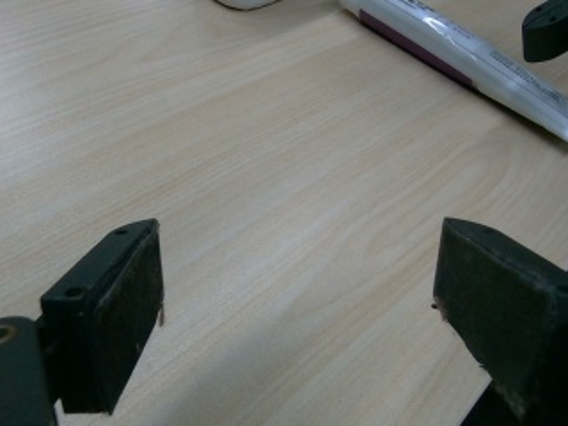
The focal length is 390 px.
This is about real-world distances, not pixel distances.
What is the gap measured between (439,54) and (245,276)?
0.208m

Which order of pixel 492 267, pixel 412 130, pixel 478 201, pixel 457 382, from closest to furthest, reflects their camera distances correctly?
1. pixel 492 267
2. pixel 457 382
3. pixel 478 201
4. pixel 412 130

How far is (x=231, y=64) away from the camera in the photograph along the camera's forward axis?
24.3cm

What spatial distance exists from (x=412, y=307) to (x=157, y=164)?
0.435 feet

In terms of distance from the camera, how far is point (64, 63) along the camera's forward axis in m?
0.220

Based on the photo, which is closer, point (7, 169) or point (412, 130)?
point (7, 169)

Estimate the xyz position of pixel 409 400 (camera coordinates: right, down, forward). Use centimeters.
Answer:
(4.4, 6.7, 13.8)

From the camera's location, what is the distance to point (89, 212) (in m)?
0.162

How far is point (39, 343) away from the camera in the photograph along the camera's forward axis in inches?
2.38

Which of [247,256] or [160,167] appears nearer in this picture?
[247,256]

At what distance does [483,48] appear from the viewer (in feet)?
0.825

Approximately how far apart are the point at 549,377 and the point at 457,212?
0.450 feet

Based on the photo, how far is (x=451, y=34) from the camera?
256 millimetres

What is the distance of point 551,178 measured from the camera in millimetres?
223

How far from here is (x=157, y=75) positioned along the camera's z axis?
0.226 meters

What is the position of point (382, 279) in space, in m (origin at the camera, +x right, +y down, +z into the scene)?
(0.042, 0.028, 0.166)

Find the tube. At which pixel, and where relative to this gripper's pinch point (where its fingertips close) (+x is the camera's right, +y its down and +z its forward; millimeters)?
(469, 61), offset (114, -106, 138)

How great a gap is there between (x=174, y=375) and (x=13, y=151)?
0.431ft
